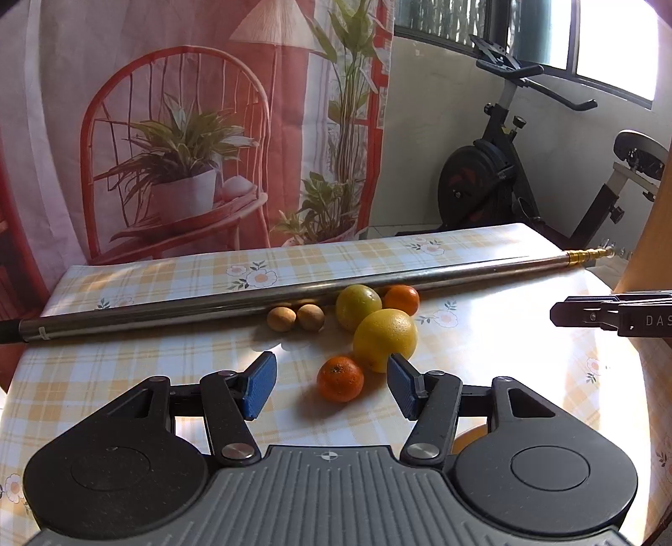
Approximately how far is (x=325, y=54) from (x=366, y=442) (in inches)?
31.53

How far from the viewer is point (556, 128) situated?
952 millimetres

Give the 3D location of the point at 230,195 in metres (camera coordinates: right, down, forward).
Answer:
(-0.211, -0.188, 0.628)

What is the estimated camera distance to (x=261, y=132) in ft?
2.026

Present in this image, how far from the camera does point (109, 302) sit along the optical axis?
327 mm

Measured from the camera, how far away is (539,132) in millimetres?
1034

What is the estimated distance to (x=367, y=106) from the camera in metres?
0.845

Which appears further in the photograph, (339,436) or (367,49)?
(367,49)

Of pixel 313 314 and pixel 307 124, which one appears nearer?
pixel 313 314

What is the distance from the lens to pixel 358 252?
45.9 centimetres

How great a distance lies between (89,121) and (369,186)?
879 mm

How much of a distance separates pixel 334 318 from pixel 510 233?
0.462 metres

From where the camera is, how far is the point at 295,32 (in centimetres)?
52.3

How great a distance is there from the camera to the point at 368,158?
0.959 metres

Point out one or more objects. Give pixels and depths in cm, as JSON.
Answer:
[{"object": "small mandarin", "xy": [339, 378], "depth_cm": 24.0}, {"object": "exercise bike", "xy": [504, 168], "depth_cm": 102.8}, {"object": "big yellow citrus", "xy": [385, 339], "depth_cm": 25.5}, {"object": "long metal pole", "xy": [294, 292], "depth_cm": 32.7}, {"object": "green citrus", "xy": [358, 307], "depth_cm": 30.1}]

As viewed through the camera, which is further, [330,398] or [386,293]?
[386,293]

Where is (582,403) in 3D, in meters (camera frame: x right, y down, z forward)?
(0.275, 0.130, 0.240)

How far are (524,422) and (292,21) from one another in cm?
75.6
